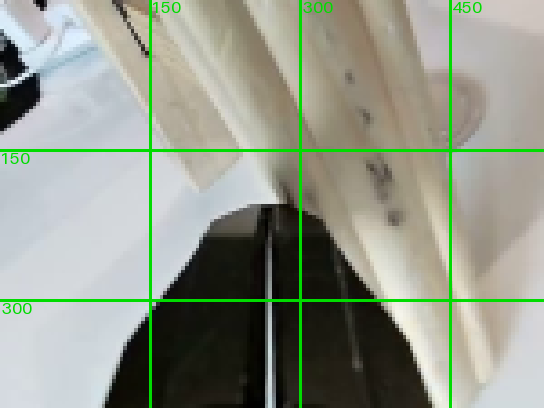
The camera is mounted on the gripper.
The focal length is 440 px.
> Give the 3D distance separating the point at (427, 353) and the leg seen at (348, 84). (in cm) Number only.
8.1
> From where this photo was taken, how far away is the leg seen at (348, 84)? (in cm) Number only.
8.8
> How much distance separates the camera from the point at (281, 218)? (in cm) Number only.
9.0
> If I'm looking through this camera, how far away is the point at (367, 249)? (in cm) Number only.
11.0
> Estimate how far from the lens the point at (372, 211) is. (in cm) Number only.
10.3
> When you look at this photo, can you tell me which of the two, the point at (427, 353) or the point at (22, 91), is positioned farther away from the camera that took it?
point at (22, 91)
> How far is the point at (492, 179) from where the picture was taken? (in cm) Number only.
18.7
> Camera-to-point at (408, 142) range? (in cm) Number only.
10.1
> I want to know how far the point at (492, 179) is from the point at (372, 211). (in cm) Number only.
10.9
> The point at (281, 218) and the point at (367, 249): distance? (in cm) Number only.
3.0
